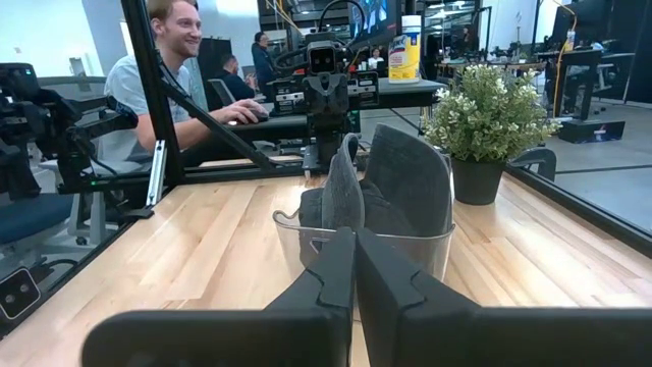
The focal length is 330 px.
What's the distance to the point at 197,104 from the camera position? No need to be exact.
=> 72 centimeters
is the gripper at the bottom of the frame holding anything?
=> no, doesn't look like it's holding anything
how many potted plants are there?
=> one
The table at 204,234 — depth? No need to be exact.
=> 53 centimeters
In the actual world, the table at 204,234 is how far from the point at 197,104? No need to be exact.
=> 33 centimeters
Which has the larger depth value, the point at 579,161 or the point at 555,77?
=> the point at 555,77
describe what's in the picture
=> A wooden worktop with a clear bin of dark grey items and a potted plant on it, with black gripper fingers in front and a smiling man at a desk in a robotics workspace behind.
